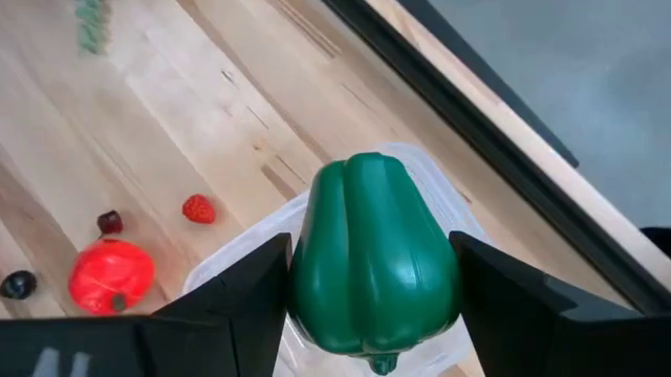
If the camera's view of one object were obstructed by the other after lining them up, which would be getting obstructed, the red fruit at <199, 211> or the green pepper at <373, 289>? the red fruit
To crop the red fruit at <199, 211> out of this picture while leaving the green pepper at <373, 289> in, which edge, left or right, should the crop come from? left
